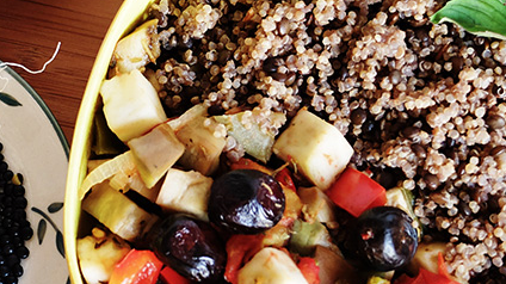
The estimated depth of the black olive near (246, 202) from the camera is 32.5 centimetres.
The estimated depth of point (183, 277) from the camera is 33.5 centimetres.
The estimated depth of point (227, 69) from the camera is 35.1 centimetres.
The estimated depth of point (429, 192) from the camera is 34.9 centimetres.
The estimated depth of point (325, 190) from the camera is 34.9 centimetres.
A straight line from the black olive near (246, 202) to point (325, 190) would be 3.2 centimetres long.
